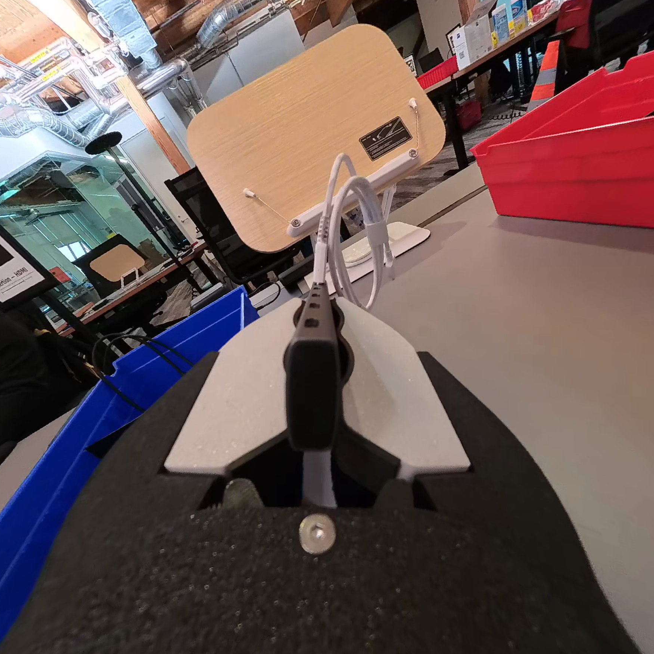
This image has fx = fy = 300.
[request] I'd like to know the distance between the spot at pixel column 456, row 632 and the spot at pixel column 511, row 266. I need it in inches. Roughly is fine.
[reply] 15
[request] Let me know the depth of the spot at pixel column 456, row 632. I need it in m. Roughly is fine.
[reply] 0.04
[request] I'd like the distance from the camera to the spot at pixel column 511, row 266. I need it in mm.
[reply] 337
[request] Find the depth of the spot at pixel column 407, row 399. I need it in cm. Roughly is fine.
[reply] 8
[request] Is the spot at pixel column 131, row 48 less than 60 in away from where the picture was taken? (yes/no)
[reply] no
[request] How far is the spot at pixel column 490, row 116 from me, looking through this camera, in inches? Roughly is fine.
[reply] 164
